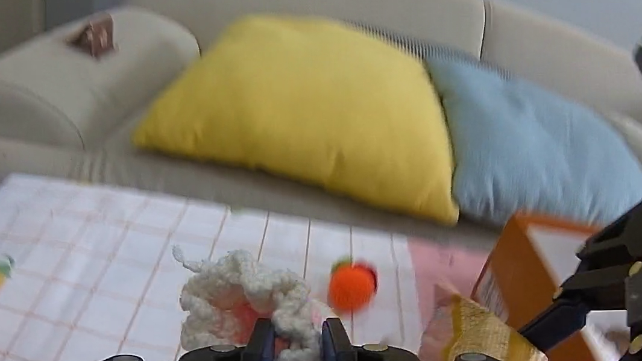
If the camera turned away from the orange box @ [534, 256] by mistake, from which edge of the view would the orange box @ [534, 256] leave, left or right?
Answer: Right
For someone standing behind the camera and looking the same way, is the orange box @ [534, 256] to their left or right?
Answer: Right
